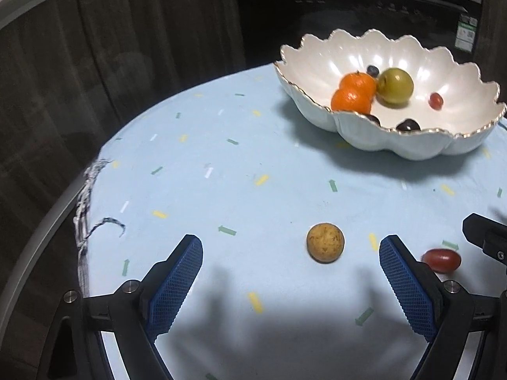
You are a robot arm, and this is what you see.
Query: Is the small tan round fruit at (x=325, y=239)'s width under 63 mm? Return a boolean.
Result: true
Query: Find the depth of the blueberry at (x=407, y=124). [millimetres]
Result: about 217 mm
